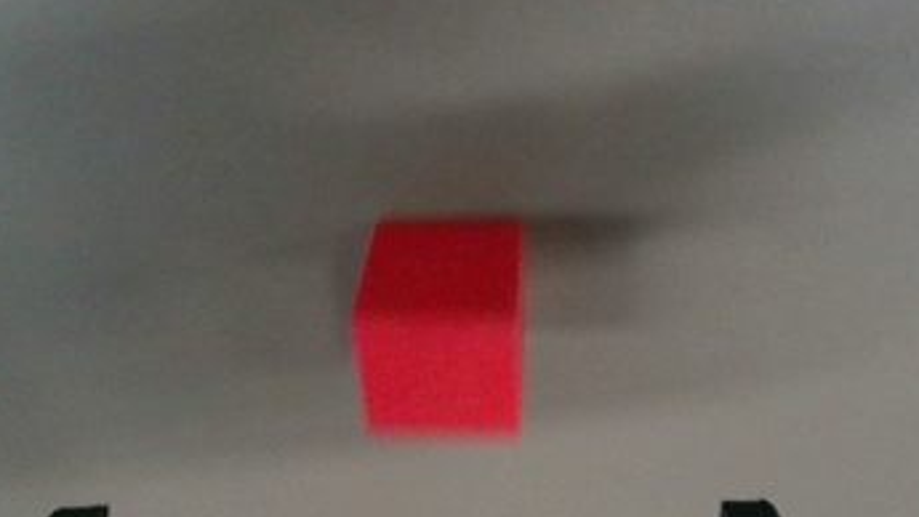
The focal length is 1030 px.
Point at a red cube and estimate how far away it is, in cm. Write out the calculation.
Pixel: (440, 323)
Edges: (438, 222), (438, 433)
Apparent size = 433 - 222 = 211 px
Physical size ≈ 4.9 cm
Distance = focal length × physical size / apparent size = 1030 × 4.9 / 211 = 23.9 cm
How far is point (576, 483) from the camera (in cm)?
29.6
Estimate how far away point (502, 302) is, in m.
0.228
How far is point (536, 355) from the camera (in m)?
0.271
